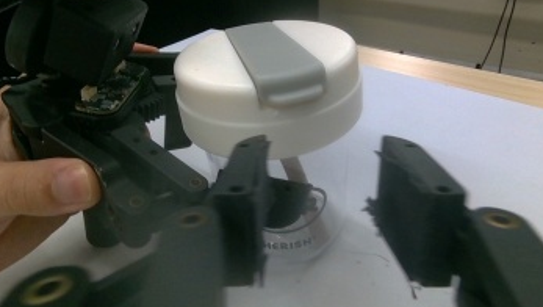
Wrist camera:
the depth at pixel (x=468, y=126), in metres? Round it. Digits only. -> 0.27
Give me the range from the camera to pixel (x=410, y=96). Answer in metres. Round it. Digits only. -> 0.32
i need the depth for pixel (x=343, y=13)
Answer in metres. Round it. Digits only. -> 1.54
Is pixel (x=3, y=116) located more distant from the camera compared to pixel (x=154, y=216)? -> yes
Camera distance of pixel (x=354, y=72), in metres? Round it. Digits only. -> 0.13
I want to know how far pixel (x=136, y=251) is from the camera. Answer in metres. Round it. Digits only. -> 0.21
